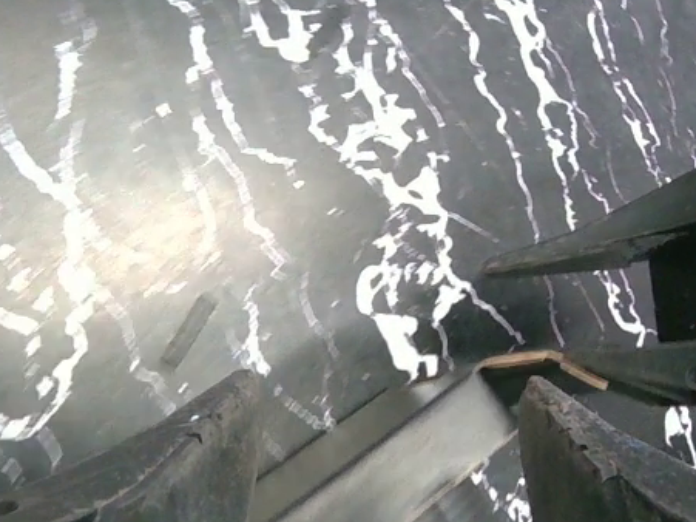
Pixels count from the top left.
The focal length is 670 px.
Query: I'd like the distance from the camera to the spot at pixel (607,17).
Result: 381 millimeters
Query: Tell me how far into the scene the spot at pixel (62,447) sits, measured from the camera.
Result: 230 millimeters
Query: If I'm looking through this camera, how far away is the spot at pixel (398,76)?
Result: 313 millimeters
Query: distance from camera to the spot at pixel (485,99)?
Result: 333 millimeters
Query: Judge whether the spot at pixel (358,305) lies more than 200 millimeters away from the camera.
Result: yep
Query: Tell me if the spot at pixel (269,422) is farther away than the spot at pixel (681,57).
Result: nope
